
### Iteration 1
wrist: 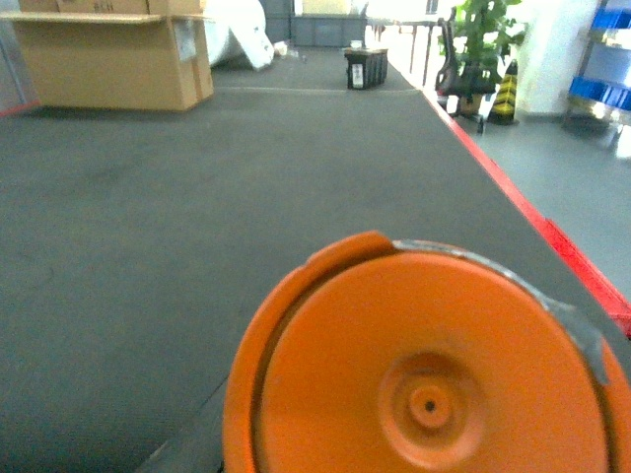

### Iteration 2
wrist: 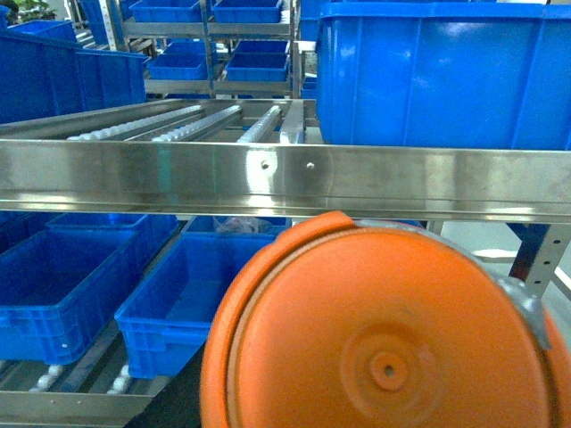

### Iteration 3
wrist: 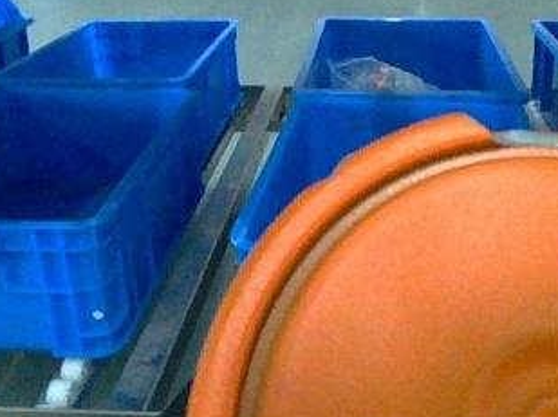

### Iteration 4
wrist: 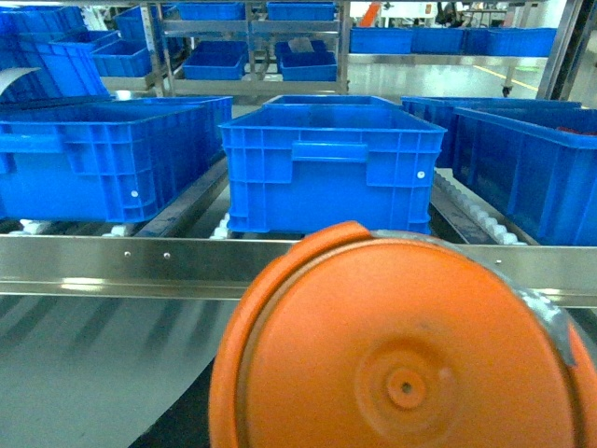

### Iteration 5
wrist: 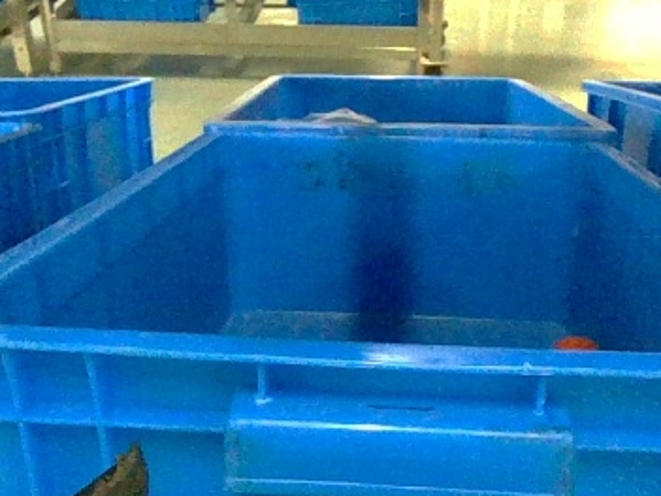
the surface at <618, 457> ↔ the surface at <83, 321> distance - 25 cm
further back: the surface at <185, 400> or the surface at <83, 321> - the surface at <83, 321>
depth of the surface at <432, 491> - 22 cm
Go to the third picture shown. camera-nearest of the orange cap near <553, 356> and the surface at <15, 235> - the orange cap near <553, 356>
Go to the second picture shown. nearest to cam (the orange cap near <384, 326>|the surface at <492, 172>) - the orange cap near <384, 326>
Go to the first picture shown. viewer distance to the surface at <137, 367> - 37 cm
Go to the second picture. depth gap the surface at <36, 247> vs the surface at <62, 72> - 31 cm
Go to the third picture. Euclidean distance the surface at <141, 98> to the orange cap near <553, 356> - 107 cm
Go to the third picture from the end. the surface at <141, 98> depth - 112 cm
